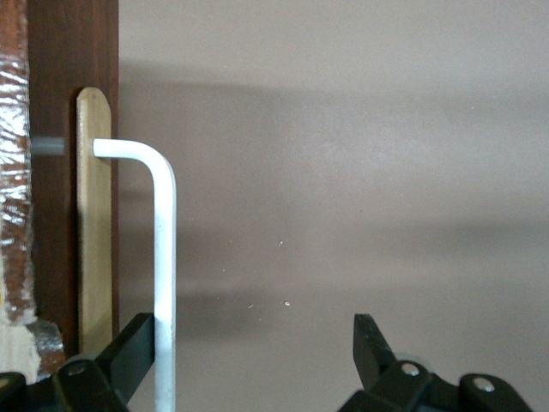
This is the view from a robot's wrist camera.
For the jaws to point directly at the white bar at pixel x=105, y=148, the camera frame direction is up.
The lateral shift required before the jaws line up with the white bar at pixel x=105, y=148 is 6.0 centimetres to the left.
